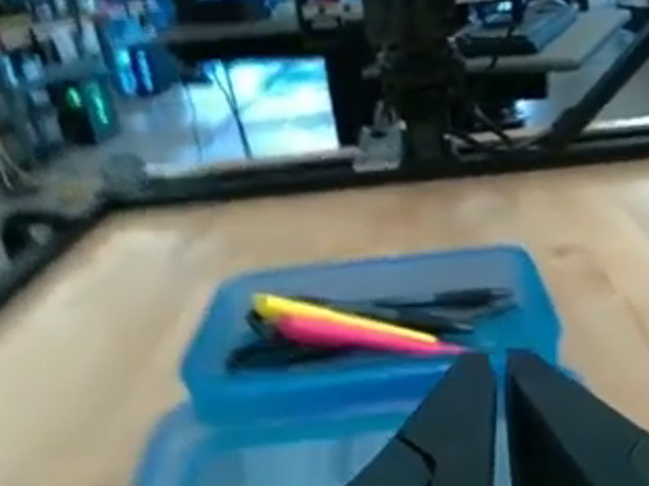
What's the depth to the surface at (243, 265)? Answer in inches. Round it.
approximately 24 in
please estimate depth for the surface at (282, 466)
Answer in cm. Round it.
approximately 36 cm
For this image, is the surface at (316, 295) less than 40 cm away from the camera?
nope
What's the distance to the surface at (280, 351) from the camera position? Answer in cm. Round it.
approximately 44 cm
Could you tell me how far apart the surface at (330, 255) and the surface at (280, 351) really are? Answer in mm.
approximately 174 mm
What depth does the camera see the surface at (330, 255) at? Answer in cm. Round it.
approximately 60 cm
